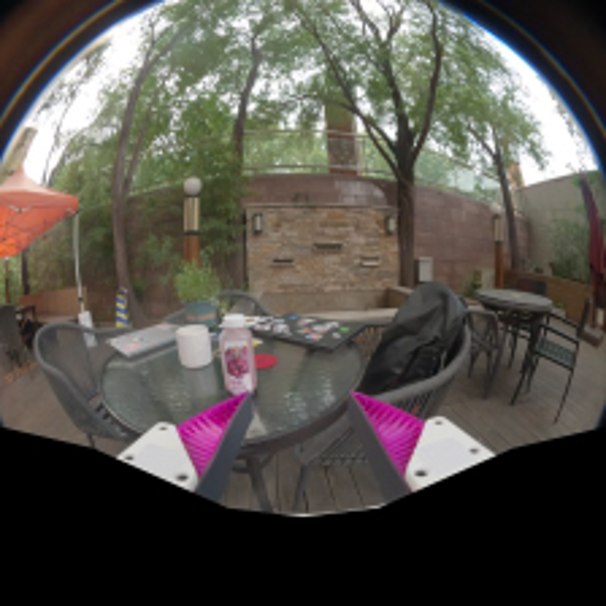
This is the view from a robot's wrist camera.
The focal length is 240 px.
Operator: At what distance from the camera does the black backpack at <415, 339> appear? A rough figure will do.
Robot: around 62 centimeters
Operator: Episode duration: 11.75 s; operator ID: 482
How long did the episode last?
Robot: 11.75 s
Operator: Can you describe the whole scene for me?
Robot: This is an outdoor patio with tables and chairs, backed by a stone-clad wall and leafy trees. A round glass table in front holds a white cup, a bottle with a pink label, a potted plant and some other items, and a black bag rests on a chair beside it. Two bright pink gripper fingers reach in from the bottom of the view.
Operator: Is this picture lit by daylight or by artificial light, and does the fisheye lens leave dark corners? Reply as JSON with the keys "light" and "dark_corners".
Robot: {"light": "daylight", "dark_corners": true}
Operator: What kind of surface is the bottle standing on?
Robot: A round glass tabletop
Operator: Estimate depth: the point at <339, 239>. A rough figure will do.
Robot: around 345 centimeters
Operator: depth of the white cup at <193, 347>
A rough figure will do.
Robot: around 52 centimeters
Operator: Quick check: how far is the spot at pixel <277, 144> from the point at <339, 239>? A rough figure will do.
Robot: around 175 centimeters
